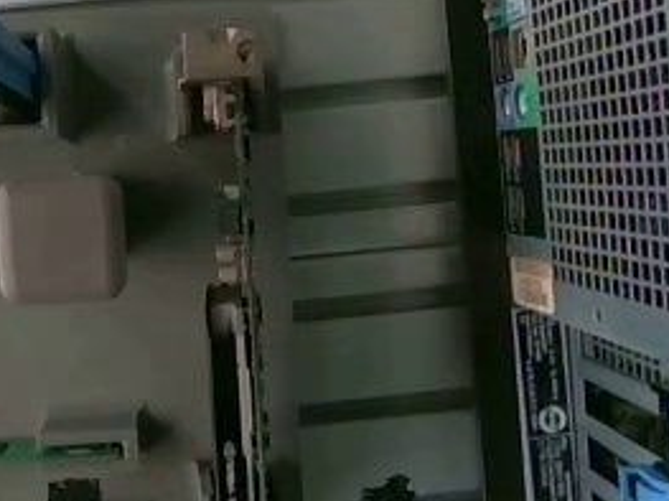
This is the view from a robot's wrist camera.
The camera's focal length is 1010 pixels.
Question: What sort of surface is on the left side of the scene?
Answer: A plain grey surface

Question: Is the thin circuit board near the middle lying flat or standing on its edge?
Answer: The thin circuit board is standing on its edge.

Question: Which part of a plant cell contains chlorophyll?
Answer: The chloroplasts

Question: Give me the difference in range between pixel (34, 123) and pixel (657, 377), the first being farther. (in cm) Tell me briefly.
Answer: That's about 4.7 centimeters.

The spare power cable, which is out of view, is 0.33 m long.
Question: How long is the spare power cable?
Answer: The spare power cable is 0.33 m long.

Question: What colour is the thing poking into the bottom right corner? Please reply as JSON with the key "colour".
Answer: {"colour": "blue"}

